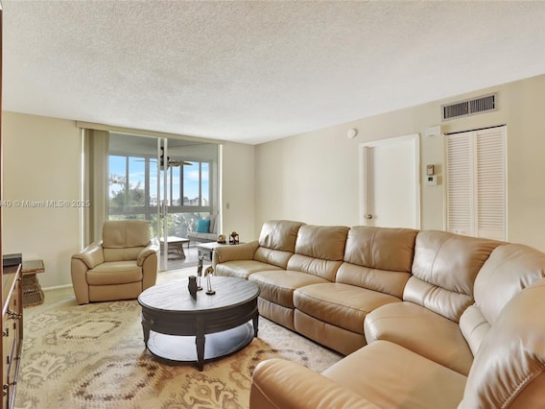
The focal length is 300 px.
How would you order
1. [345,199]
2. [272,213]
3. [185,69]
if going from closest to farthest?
[185,69], [345,199], [272,213]

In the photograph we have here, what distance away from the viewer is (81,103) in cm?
367

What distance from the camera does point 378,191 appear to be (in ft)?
14.6

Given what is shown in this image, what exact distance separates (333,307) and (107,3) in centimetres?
260

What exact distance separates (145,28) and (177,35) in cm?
22

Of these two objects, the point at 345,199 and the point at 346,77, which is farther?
the point at 345,199

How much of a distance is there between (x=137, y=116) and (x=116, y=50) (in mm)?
1947

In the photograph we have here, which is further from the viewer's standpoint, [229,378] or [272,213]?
[272,213]

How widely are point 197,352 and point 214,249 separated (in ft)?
5.97

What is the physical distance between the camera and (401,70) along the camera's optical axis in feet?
9.27

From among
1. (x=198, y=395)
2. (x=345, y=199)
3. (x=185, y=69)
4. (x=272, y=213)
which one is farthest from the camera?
(x=272, y=213)

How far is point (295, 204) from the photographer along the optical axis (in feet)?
18.8

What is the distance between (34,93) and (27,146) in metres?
1.16

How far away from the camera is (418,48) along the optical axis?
2.41 meters

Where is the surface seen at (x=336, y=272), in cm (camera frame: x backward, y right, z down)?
(-306, 65, 69)

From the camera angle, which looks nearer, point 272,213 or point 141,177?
point 141,177

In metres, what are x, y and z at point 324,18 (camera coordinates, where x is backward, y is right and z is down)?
(-2.01, 0.35, -1.25)

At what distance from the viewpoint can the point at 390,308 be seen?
2125 mm

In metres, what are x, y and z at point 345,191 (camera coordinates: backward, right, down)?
(-4.80, 1.18, -0.21)

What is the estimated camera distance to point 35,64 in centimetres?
266

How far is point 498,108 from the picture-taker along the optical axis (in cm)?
321

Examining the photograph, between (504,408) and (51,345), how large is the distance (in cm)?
323

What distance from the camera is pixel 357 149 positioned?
4.61m
